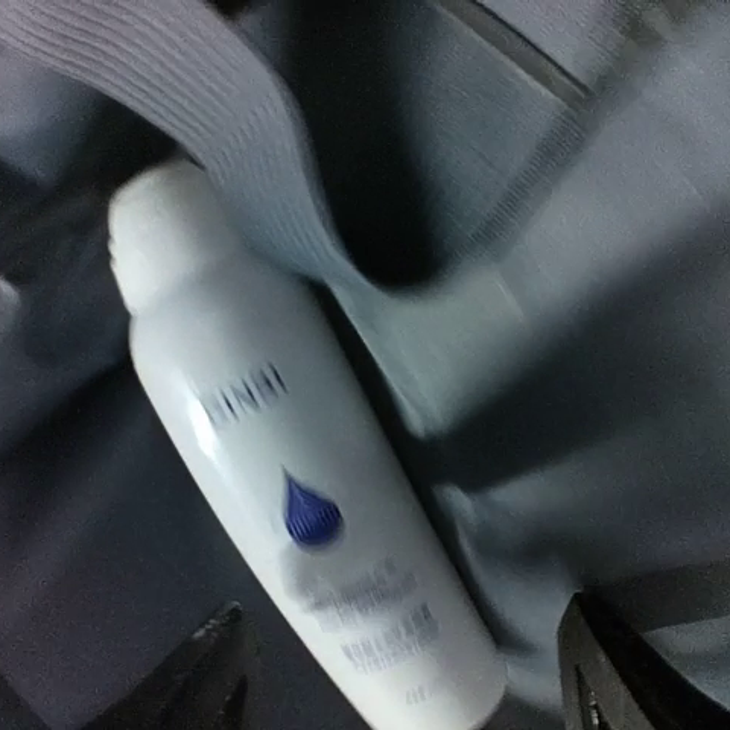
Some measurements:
Input: To bring the camera into contact with one of the grey ribbed strap at pixel [236, 137] or the white bottle at pixel [297, 472], which needs more travel?
a: the white bottle
b: the grey ribbed strap
Output: a
Input: Were the photo reflected across its vertical midline, where would the grey ribbed strap at pixel [236, 137] end up, right or left?
a: right
b: left
Output: a
Input: If the items were listed from top to bottom as they appear in the image, would the white bottle at pixel [297, 472] come after the grey ribbed strap at pixel [236, 137]?
a: no
b: yes
Output: b
